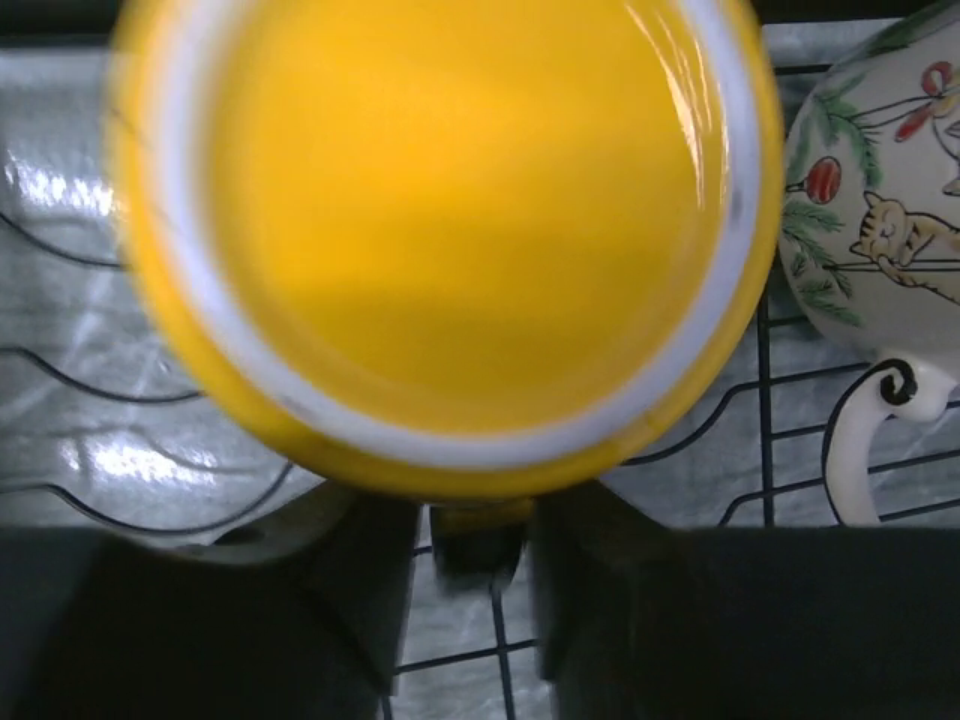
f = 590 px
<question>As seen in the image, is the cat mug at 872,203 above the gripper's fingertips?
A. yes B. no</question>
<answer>A.</answer>
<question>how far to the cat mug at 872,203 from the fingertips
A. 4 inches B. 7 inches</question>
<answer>A.</answer>
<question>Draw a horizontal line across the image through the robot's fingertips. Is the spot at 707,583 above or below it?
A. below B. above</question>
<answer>A.</answer>
